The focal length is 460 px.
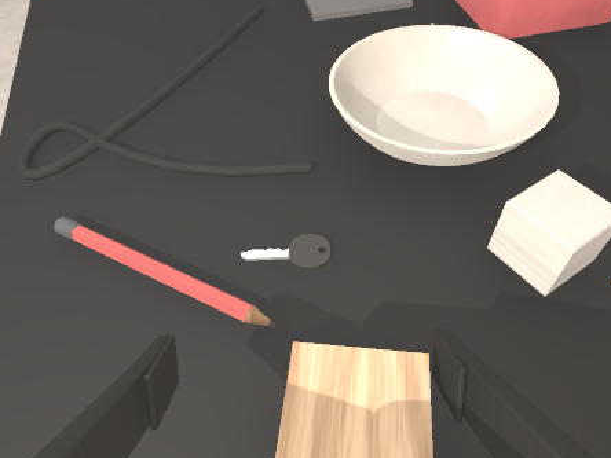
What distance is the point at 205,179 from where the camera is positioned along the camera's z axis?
0.913 feet

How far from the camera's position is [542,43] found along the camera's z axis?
1.158 feet

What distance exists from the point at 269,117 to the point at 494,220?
158 millimetres

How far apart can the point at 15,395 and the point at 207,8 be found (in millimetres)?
347

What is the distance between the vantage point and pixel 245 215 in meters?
0.258

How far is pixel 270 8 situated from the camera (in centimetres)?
41.2

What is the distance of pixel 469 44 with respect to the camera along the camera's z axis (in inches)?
12.07

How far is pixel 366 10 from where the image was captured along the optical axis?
395 millimetres

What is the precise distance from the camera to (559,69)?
1.084 ft

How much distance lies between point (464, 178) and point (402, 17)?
0.191 metres

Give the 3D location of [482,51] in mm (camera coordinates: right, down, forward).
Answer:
(115, -115, 304)

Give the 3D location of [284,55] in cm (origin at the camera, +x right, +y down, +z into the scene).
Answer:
(-1.6, -13.3, 36.2)

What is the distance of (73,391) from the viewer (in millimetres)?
198
